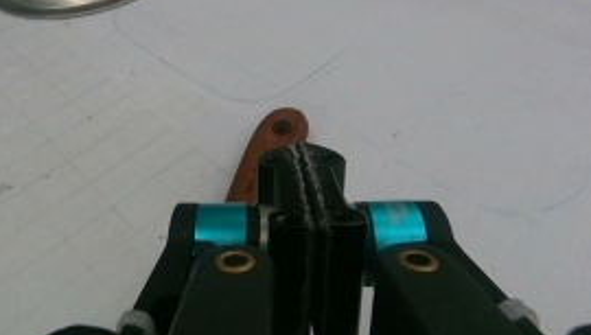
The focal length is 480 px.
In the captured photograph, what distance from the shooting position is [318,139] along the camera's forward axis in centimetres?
23.1

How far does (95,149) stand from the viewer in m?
0.223

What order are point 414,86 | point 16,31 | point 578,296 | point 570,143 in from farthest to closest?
point 16,31, point 414,86, point 570,143, point 578,296

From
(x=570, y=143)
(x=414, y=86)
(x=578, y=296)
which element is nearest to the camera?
(x=578, y=296)

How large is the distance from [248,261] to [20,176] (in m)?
0.190

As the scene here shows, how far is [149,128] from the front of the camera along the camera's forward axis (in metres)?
0.234

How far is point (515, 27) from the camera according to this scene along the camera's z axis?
0.293 meters

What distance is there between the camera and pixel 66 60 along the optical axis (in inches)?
10.66

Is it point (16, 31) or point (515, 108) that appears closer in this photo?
point (515, 108)

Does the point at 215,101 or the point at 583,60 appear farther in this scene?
the point at 583,60

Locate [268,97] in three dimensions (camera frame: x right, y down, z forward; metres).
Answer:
(-0.015, -0.037, 0.250)

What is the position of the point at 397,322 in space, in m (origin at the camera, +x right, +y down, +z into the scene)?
(0.013, 0.021, 0.065)

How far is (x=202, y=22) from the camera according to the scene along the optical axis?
11.67 inches

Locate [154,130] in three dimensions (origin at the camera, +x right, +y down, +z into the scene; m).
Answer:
(-0.071, -0.019, 0.233)

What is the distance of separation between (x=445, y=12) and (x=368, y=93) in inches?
3.72

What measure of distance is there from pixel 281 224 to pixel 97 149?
17.7cm

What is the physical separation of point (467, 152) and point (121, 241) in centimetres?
15.9

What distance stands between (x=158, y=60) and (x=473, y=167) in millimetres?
178

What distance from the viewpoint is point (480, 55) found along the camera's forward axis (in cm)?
27.5

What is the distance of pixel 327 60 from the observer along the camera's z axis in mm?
272

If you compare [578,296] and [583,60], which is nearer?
[578,296]

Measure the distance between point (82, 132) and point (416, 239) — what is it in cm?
20.0

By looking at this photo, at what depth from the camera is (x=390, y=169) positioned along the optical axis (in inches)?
8.60
